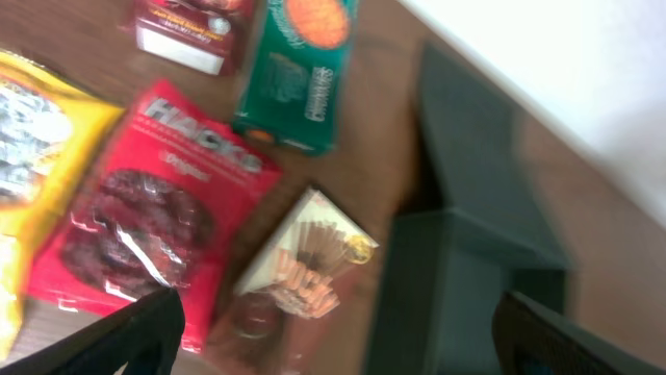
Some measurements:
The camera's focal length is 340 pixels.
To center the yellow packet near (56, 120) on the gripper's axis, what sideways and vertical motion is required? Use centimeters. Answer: 17.0 cm left / 1.9 cm up
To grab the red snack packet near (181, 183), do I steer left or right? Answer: Left
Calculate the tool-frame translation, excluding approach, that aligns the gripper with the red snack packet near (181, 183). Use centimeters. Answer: 10.2 cm left / 2.5 cm down
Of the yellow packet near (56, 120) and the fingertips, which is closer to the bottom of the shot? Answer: The fingertips
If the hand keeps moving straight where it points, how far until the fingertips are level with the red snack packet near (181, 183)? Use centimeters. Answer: 13.3 cm
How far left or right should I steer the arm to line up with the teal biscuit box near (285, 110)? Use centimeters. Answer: 3.8 cm left
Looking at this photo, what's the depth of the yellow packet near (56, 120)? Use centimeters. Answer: 20.4 cm
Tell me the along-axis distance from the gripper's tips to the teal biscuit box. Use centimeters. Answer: 18.9 cm
